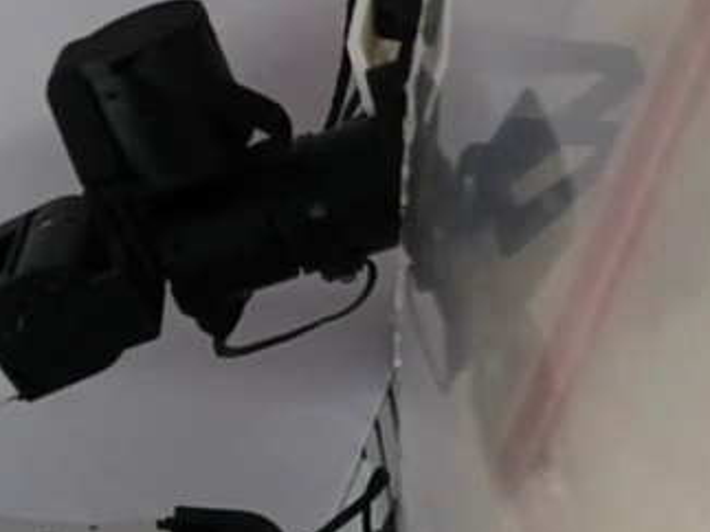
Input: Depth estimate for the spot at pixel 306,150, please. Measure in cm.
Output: 45.6 centimetres.
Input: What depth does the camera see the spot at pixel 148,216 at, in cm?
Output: 46.0 centimetres.
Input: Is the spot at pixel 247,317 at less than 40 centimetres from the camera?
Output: No.
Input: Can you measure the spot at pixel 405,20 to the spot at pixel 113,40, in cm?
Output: 12.3 centimetres.
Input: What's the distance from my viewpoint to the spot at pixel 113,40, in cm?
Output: 43.3 centimetres.
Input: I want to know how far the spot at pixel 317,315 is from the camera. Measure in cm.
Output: 76.1 centimetres.
